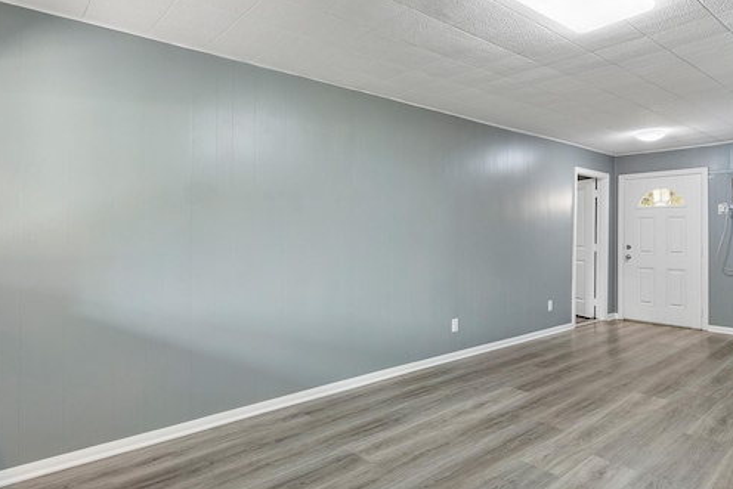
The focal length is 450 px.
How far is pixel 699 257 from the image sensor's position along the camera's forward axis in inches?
236

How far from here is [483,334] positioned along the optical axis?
489 centimetres

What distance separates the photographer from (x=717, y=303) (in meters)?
5.88

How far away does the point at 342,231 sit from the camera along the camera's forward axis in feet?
12.1

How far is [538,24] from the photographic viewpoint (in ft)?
8.38

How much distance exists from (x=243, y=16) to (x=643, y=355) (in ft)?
16.0

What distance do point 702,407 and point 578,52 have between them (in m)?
2.72

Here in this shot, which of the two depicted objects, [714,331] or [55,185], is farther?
[714,331]

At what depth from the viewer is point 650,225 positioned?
6400 millimetres

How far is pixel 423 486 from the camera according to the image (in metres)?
2.32

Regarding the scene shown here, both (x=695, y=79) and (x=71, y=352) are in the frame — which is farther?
(x=695, y=79)

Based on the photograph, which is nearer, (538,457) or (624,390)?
(538,457)

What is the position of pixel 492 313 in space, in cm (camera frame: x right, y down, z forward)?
(139, 76, 499)

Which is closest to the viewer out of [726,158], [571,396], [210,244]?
[210,244]

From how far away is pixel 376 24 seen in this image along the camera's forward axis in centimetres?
256

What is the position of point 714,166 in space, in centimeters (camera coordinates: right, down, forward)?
(451, -102, 584)

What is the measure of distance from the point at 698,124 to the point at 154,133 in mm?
5295

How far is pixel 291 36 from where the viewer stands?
274cm

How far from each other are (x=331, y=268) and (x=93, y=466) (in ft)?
6.36

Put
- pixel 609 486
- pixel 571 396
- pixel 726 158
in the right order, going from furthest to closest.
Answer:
pixel 726 158 → pixel 571 396 → pixel 609 486

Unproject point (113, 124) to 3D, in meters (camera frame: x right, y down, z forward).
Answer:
(-1.47, -0.70, 2.65)

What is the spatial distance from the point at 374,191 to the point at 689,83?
8.47ft

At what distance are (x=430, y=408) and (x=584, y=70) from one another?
2694 mm
